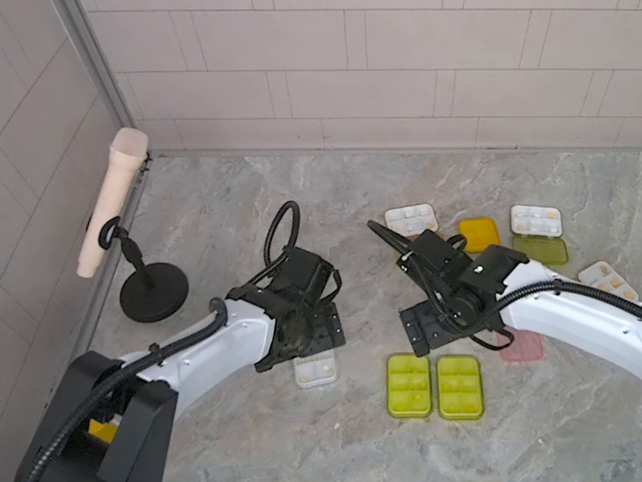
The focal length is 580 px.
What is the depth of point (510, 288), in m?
0.596
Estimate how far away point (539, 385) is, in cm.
90.5
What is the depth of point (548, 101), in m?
1.177
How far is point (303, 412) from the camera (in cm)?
87.3
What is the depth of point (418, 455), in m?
0.836
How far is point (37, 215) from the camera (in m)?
0.900
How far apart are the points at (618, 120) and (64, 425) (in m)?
1.117
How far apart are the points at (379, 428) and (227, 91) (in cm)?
69.8
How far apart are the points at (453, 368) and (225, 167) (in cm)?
62.2
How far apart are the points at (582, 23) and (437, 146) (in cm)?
38.4
